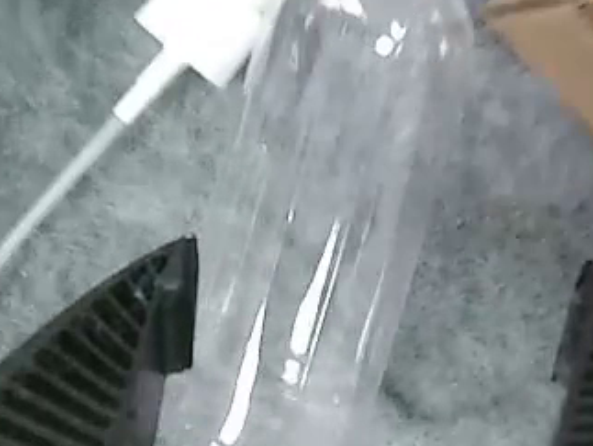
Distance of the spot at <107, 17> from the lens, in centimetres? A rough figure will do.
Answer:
Approx. 18 cm.
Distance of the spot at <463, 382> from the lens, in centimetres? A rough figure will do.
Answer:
Approx. 19 cm.
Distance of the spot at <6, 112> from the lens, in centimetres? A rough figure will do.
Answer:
Approx. 18 cm.
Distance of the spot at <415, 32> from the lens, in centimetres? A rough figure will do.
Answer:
Approx. 18 cm.
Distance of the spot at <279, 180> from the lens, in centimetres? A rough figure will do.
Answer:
Approx. 19 cm.
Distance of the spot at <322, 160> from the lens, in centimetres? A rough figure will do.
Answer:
Approx. 19 cm.
